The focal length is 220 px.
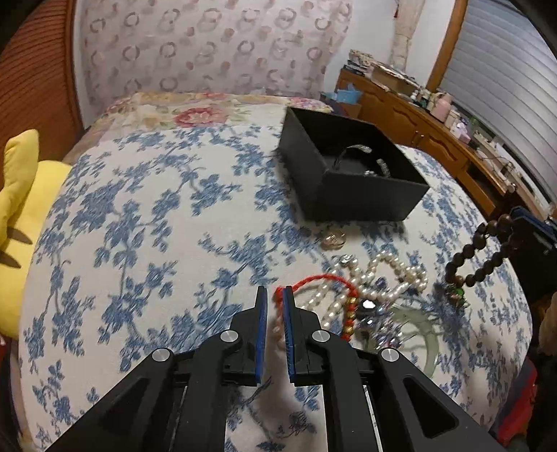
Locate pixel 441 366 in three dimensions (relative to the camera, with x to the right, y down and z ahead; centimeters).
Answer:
(14.3, 11.8, 12.4)

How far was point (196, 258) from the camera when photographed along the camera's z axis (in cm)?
15.2

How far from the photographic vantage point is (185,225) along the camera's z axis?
0.169 metres

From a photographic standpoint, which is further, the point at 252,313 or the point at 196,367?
the point at 252,313

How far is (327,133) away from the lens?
25.9 centimetres

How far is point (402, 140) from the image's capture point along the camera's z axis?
136.2 centimetres

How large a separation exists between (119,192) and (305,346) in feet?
0.697

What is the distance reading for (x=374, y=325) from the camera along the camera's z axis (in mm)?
129

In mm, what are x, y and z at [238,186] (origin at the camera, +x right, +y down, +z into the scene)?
(-39, -38, 210)

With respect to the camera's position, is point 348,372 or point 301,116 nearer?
point 348,372

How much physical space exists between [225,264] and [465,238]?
33.5 centimetres

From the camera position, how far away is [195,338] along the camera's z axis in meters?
0.116

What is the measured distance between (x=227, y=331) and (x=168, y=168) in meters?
0.194

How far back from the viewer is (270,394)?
103mm

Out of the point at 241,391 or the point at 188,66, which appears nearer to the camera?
the point at 241,391

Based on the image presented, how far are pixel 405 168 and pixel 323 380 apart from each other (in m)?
0.237

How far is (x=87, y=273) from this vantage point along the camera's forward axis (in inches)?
4.76

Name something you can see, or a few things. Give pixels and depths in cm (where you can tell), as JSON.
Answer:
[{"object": "pearl necklace", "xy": [382, 281]}, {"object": "floral bedspread", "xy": [140, 216], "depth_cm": 16.5}]
